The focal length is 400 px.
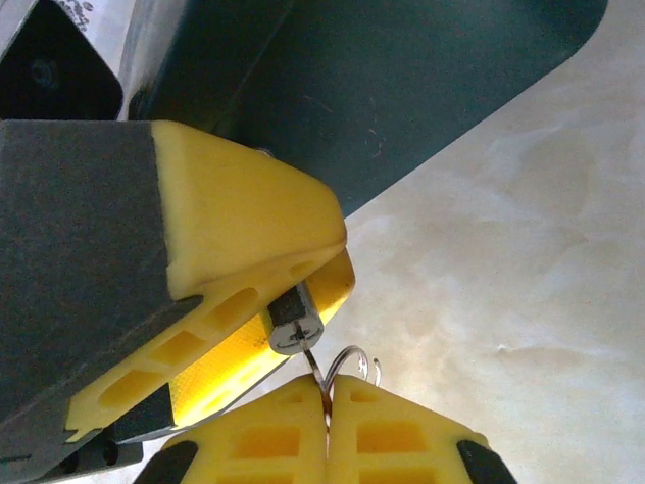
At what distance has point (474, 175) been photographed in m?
0.132

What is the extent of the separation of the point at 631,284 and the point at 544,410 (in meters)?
0.038

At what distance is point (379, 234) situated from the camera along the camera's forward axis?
15.4 centimetres

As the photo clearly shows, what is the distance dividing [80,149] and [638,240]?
12.1 cm

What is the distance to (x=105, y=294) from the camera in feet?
0.180

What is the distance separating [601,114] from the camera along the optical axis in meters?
0.110

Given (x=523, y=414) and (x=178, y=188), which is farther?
(x=523, y=414)

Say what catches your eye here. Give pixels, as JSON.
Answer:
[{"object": "thin grey key", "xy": [319, 373]}]

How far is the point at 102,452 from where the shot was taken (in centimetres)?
10.7

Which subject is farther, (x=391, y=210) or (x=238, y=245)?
(x=391, y=210)

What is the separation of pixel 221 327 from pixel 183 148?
0.110ft

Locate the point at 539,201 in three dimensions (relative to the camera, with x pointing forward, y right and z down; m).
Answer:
(0.115, 0.063, -0.012)

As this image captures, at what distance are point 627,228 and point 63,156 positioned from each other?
0.400 ft

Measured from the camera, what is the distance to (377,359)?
0.458 feet

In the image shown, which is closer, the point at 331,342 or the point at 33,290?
the point at 33,290

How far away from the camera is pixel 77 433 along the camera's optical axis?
0.071m

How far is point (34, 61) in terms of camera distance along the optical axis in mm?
122

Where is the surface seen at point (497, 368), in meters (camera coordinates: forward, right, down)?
(0.112, 0.049, 0.035)
